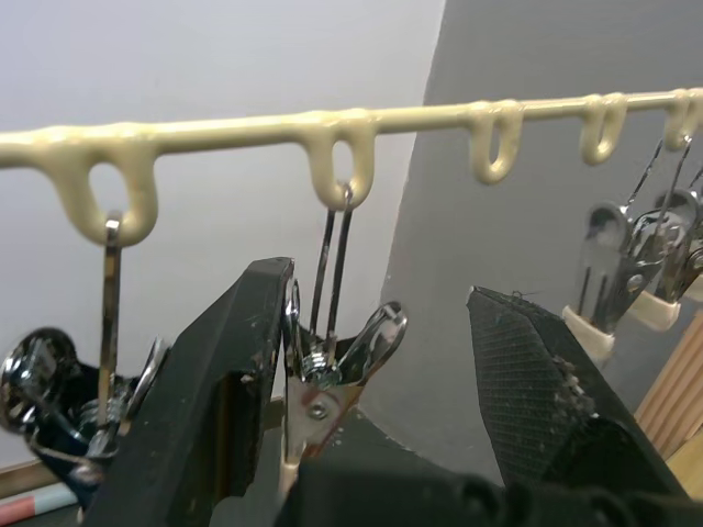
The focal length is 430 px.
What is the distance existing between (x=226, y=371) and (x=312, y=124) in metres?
0.052

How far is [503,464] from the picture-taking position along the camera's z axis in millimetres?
80

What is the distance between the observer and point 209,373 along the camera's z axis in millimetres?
63

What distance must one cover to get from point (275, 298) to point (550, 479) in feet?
0.179

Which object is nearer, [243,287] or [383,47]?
[243,287]

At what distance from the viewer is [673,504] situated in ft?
0.168

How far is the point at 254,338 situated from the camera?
2.74 inches

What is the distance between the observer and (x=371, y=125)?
0.096 m

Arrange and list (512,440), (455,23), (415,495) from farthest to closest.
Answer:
1. (455,23)
2. (512,440)
3. (415,495)

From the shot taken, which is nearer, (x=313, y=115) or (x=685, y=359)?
(x=313, y=115)

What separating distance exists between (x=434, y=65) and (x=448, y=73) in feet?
0.127

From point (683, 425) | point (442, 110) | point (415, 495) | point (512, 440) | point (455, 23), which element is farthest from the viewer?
point (455, 23)

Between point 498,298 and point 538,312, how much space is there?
1.3cm

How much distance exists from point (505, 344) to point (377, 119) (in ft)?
0.185

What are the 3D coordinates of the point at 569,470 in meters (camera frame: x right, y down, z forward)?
(0.033, 0.031, 0.064)

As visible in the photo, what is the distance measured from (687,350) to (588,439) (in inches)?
17.42

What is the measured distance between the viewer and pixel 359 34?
796mm

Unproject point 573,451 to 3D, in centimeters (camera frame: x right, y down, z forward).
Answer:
(3.3, 2.8, 6.3)

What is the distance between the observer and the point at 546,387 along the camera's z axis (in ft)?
0.229

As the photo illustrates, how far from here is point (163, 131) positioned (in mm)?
84

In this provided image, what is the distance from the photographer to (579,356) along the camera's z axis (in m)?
0.072

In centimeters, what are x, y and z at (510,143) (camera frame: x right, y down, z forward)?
(4.3, -3.2, 11.5)

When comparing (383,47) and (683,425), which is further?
(383,47)
